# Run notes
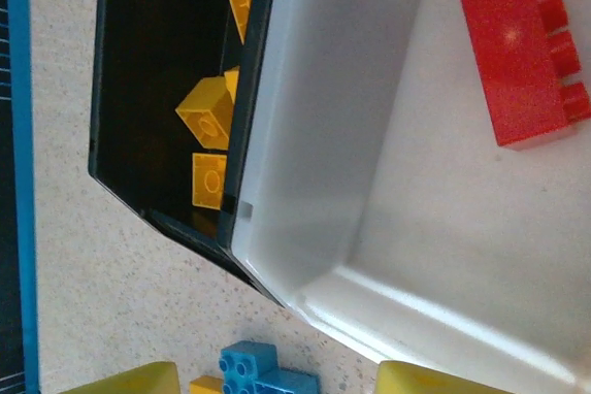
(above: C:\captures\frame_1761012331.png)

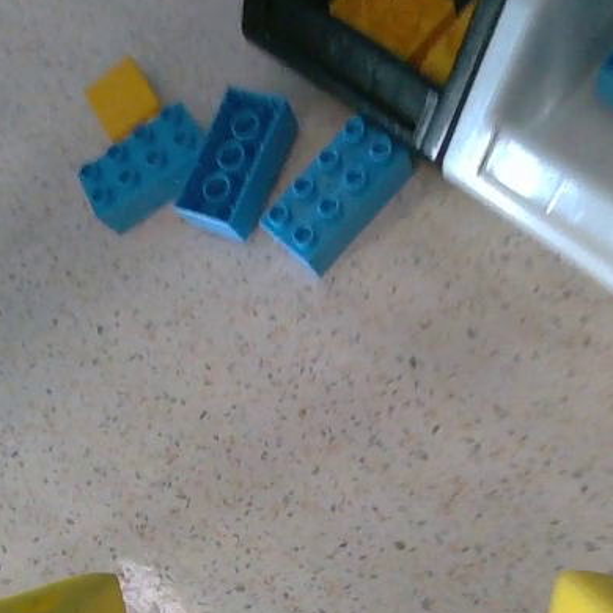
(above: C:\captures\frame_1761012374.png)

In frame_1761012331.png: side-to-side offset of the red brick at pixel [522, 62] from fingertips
3.3in right

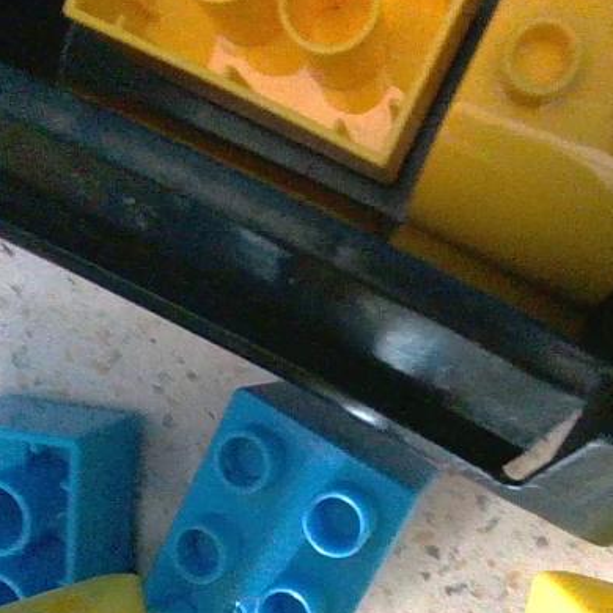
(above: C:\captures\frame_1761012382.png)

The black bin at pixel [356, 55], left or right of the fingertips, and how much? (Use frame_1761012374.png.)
0.4in right

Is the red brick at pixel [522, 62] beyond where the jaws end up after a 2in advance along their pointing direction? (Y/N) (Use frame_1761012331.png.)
Y

